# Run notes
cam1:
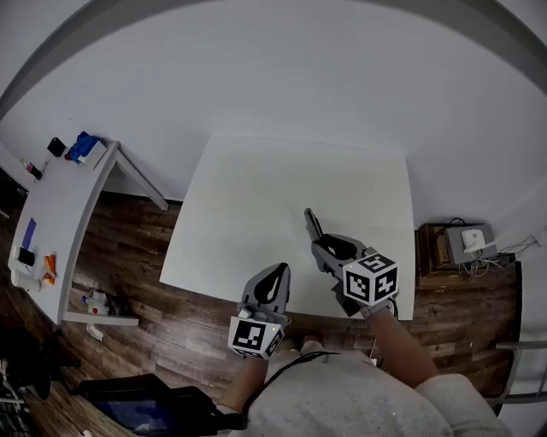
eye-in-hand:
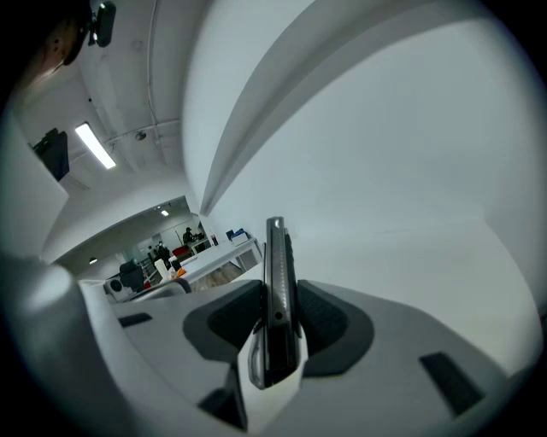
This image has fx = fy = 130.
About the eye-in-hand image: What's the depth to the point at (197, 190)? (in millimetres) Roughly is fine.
About 2072 mm

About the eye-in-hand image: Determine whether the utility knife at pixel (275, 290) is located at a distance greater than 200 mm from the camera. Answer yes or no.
No

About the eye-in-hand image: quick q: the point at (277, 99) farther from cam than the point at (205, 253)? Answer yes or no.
No

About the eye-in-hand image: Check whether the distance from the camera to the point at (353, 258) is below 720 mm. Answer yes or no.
Yes

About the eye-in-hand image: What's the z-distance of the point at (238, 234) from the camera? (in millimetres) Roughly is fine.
About 1185 mm

